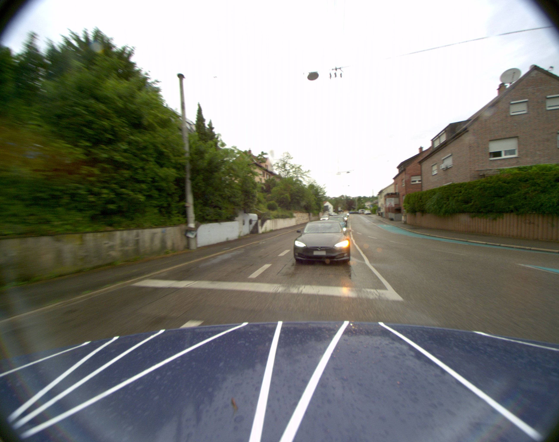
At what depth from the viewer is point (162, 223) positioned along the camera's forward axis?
31.1 feet

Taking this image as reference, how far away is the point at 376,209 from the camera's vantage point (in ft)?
240

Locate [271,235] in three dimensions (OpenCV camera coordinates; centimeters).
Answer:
(-91, 124, 1910)

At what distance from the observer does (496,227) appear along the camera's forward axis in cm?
1367

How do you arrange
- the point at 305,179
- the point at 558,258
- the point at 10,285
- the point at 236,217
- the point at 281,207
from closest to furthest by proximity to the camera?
1. the point at 10,285
2. the point at 558,258
3. the point at 236,217
4. the point at 281,207
5. the point at 305,179

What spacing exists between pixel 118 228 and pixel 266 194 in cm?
2529

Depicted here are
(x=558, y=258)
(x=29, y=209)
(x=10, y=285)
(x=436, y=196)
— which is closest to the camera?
(x=10, y=285)

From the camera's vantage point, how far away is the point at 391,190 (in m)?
47.4

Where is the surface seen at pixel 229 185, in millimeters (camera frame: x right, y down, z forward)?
(-3799, -2801, 14637)

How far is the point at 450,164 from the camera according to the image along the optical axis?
19989 millimetres

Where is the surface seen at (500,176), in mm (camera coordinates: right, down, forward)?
(16430, -3473, 14648)

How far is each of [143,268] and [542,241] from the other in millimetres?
21124

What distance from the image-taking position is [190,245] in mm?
10630

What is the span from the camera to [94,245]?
21.8 ft

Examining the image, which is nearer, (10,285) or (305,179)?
(10,285)

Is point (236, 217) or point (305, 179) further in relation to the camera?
point (305, 179)

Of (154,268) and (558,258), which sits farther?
(558,258)

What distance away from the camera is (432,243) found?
41.2 ft

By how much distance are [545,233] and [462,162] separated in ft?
29.8

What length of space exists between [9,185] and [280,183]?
3305 centimetres

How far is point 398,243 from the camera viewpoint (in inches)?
499

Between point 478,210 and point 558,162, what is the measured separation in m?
8.23

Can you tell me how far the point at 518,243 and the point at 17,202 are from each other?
876 inches
